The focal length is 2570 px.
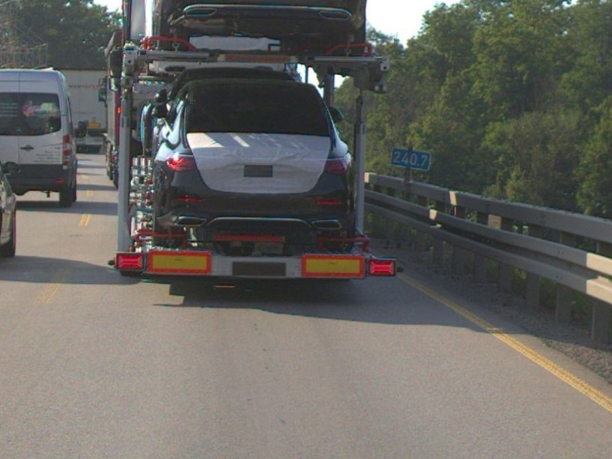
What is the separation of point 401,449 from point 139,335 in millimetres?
6838

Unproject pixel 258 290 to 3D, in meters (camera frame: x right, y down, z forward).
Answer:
(-0.46, 0.58, 24.51)

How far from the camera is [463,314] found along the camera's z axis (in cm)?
2168

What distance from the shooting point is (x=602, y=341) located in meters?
19.8

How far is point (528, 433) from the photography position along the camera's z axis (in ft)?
43.5

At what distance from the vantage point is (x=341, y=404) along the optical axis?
47.5 ft

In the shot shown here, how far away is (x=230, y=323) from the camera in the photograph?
66.5 feet

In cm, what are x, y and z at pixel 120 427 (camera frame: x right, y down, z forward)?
(-94, 101, 1310)

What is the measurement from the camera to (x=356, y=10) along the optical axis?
22511 mm

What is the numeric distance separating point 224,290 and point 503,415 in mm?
10595

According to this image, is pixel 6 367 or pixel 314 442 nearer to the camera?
pixel 314 442

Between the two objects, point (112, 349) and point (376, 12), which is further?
point (376, 12)

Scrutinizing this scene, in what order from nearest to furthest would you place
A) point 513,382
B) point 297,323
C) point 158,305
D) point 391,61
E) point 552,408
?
point 552,408
point 513,382
point 297,323
point 158,305
point 391,61

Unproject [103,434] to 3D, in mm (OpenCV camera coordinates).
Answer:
(-1007, 1017, 12818)

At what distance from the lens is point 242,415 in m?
13.7

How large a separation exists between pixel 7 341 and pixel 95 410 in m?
4.27

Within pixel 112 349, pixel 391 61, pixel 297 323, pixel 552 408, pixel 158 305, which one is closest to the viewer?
pixel 552 408

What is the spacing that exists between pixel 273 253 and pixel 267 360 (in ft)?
24.1

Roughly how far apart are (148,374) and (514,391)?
2.34m

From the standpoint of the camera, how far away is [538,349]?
60.6 feet

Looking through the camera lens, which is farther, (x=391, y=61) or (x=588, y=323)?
(x=391, y=61)

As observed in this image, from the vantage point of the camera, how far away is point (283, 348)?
59.5 feet

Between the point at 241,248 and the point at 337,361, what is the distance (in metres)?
6.08
